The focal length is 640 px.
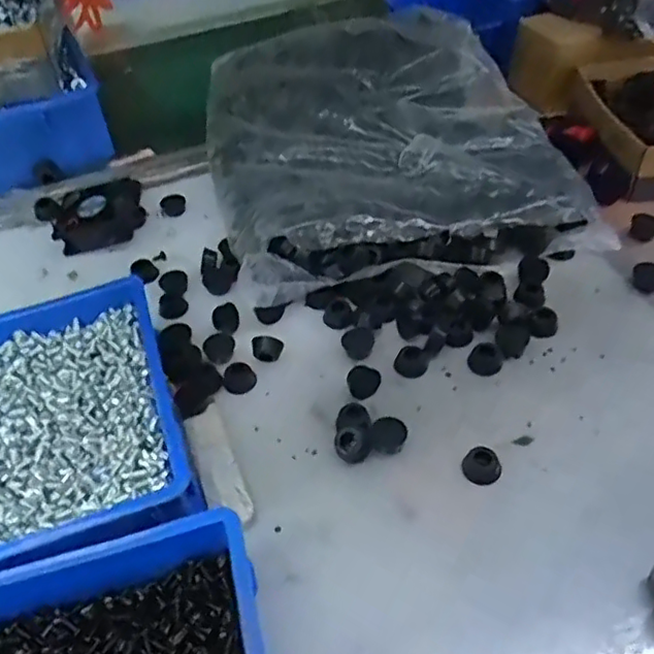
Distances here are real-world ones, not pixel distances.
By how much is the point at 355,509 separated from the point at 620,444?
18.7cm

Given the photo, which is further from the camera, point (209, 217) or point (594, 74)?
point (594, 74)

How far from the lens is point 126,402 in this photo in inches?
16.80

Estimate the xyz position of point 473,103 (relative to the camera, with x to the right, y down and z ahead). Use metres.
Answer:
(0.136, -0.206, 0.592)

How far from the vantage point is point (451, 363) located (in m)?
0.477

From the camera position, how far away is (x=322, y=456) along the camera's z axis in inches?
17.10

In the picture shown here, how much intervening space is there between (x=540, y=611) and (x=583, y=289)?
259 mm

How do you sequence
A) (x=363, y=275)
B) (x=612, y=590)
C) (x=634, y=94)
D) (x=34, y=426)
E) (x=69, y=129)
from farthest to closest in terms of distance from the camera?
(x=69, y=129)
(x=634, y=94)
(x=363, y=275)
(x=34, y=426)
(x=612, y=590)

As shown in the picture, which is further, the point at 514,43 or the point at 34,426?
the point at 514,43

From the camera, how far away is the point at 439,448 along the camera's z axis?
0.431 metres

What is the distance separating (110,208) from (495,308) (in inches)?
14.19

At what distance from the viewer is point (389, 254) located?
20.45 inches

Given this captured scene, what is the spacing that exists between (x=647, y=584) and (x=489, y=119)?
39.6 cm

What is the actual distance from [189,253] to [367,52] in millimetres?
268

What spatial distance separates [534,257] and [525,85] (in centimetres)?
26.0

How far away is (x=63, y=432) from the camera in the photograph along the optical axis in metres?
0.422

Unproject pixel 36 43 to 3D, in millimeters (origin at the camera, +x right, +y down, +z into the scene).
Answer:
(-261, -254, 575)

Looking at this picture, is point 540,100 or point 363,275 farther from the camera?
point 540,100

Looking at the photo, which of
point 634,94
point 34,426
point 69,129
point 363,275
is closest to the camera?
point 34,426

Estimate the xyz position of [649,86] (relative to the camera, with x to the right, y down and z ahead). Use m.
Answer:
(0.288, -0.215, 0.572)

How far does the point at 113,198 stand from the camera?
1.987 ft

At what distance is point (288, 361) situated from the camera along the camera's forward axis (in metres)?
0.492

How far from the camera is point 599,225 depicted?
53.1 centimetres
